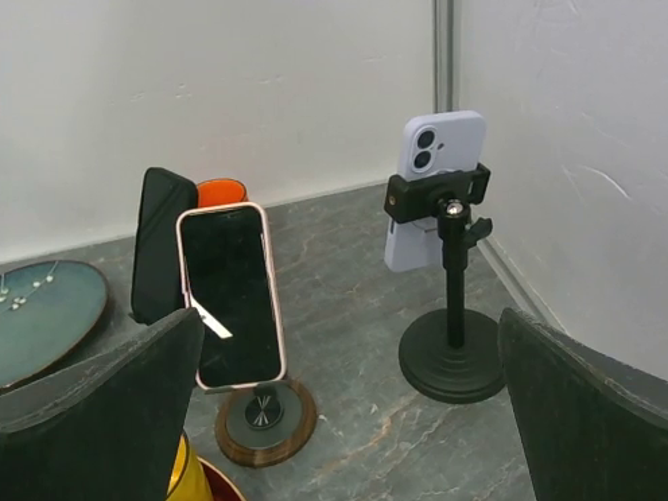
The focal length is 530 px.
Question: For my lab report, what is the width of the phone at column 224, row 241? [centimetres] Answer in a sentence.
Answer: From the image, the width of the phone at column 224, row 241 is estimated at 7.5 cm.

Question: what is distance of the stand at column 265, row 423 to the camera
[centimetres] Answer in a sentence.
Answer: The picture puts the stand at column 265, row 423 at a depth of 47.3 cm.

Question: Tell me the actual length of the phone at column 224, row 241. [centimetres] Answer in a sentence.
Answer: At full length, the phone at column 224, row 241 measures close to 14.9 cm.

